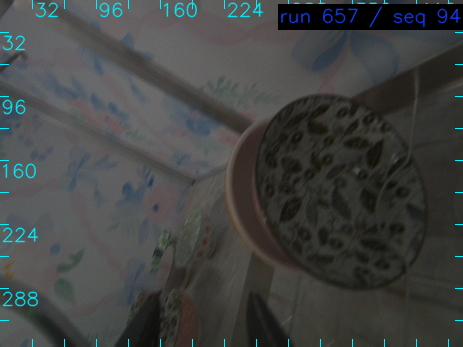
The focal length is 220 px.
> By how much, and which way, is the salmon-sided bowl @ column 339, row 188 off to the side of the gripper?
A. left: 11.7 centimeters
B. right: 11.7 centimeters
B
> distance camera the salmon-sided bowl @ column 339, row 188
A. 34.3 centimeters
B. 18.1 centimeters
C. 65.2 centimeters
B
